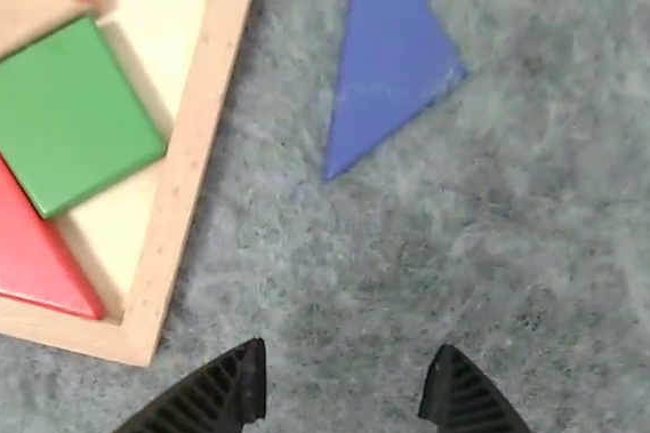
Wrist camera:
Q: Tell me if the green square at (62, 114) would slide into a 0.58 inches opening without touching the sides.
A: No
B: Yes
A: A
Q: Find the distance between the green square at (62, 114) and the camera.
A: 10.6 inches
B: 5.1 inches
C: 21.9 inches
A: B
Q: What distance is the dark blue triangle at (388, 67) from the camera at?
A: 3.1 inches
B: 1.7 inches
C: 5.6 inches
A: C
